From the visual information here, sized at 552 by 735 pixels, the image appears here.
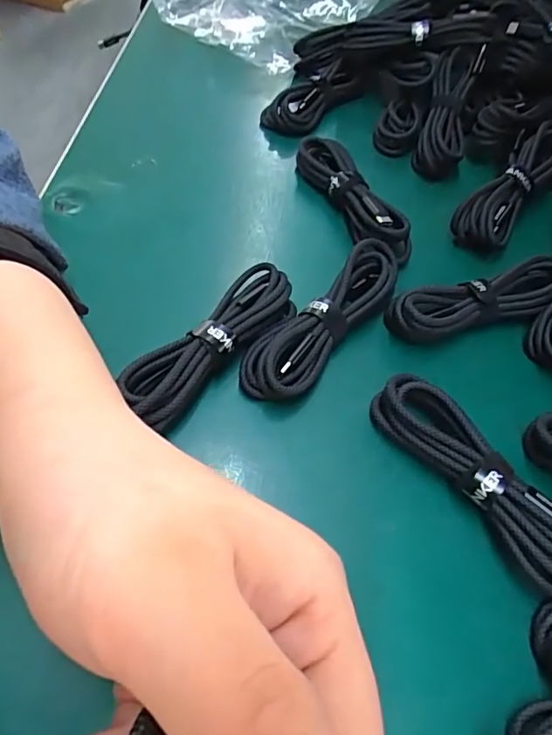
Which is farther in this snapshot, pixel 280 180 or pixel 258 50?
pixel 258 50

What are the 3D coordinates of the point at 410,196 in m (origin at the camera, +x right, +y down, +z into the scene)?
(0.099, -0.126, 0.376)

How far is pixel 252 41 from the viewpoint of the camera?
43.0 centimetres

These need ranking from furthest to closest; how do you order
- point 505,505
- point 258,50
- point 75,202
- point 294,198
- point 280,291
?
point 258,50 > point 294,198 > point 75,202 > point 280,291 > point 505,505

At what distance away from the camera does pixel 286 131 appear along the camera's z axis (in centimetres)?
37.9

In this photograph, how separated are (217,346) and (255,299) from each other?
3.3cm

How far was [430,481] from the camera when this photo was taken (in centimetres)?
23.1

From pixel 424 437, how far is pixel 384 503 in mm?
35

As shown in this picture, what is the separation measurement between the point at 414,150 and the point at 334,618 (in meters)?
0.356

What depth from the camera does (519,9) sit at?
1.357 ft

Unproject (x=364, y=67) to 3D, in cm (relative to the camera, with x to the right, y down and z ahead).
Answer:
(7.4, -25.0, 42.5)

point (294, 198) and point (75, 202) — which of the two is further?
point (294, 198)

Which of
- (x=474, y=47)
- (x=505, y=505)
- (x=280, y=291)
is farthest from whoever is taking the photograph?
(x=474, y=47)

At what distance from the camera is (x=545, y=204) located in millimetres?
375

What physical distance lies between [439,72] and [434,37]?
0.031 meters

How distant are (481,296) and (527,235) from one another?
0.406 feet

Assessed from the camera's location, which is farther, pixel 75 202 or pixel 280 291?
pixel 75 202

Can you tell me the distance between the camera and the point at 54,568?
0.093 metres

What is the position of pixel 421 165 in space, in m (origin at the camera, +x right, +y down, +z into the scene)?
(0.106, -0.147, 0.370)

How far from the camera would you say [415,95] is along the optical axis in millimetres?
389

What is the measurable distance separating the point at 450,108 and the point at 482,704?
14.46 inches

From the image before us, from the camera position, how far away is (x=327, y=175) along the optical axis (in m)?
0.334

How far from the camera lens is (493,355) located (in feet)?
0.968
